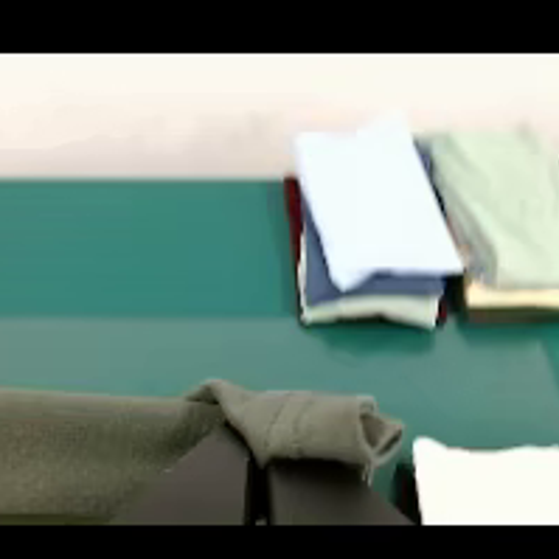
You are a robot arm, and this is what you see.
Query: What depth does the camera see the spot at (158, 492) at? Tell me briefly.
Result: 11.1 cm or so.
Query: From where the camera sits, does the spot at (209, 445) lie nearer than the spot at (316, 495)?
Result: Nope.
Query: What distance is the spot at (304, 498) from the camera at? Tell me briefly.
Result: Close to 11.1 cm.
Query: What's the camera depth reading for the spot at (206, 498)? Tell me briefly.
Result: Estimated at 10.9 cm.
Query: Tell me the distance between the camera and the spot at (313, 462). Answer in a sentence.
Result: I'd say 12.6 cm.
